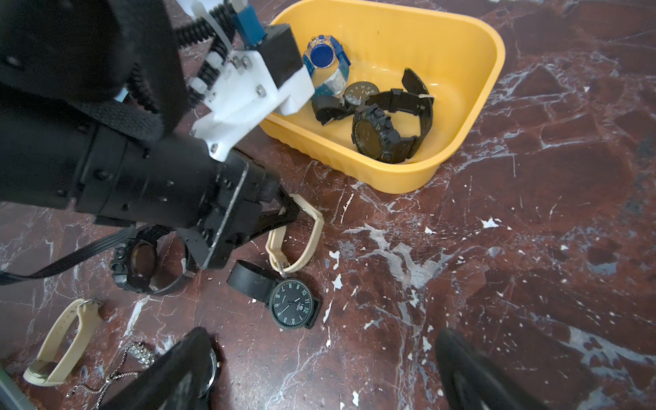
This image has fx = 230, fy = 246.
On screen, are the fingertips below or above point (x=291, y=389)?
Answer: Above.
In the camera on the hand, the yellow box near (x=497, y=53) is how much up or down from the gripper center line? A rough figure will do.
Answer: Up 108 mm.
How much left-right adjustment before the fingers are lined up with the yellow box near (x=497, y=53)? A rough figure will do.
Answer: Right 141 mm.
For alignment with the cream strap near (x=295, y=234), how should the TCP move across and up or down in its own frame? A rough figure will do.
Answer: Left 28 mm, down 44 mm.
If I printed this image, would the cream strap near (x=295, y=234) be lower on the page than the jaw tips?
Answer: No.
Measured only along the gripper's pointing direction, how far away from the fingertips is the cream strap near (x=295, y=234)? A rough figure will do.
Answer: 141 mm.
